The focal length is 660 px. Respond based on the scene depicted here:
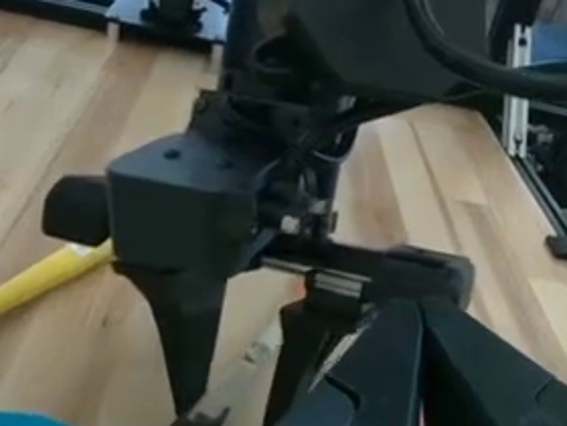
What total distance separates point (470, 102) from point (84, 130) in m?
0.430

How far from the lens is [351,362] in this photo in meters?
0.078

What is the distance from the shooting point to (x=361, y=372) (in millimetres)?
75

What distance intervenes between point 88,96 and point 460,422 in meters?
0.536

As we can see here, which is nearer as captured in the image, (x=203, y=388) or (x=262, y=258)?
(x=262, y=258)

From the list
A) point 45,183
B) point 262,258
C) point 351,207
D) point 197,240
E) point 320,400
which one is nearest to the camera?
point 320,400

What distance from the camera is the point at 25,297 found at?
1.132ft

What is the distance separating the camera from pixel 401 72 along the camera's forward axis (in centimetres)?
19.2

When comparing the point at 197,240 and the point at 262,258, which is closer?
the point at 197,240

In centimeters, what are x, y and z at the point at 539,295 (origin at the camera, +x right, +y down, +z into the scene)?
(18.0, 5.8, 44.4)

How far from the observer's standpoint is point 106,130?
52.3 cm

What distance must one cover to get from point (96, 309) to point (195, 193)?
0.175 meters

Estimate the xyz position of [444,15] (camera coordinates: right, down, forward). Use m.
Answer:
(0.048, -0.059, 0.191)

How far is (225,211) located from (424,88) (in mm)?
71

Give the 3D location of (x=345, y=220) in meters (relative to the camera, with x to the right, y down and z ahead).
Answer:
(0.046, 0.005, 0.480)

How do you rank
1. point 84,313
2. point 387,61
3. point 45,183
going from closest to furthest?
point 387,61 < point 84,313 < point 45,183

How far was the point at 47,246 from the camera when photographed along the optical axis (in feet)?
1.282

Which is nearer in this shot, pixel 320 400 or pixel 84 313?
pixel 320 400

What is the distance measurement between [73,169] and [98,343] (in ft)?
0.554

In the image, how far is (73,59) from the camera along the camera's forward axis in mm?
624

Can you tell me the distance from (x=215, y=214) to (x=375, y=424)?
148 mm

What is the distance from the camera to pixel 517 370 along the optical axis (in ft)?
0.242

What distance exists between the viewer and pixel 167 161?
0.222 metres
